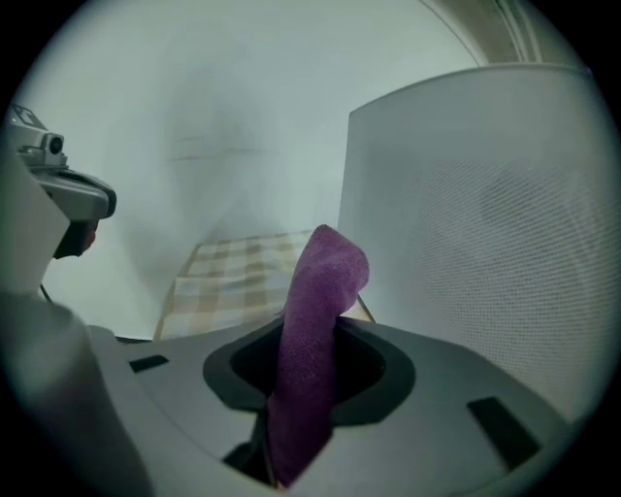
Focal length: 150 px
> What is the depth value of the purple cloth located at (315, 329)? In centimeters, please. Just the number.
7.4
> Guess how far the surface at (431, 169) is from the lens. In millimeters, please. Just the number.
79
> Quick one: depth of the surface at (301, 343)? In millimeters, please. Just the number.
69
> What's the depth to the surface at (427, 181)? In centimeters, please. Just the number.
8.5
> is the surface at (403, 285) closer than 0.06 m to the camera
No
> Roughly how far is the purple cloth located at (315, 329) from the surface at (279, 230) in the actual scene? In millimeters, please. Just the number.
446
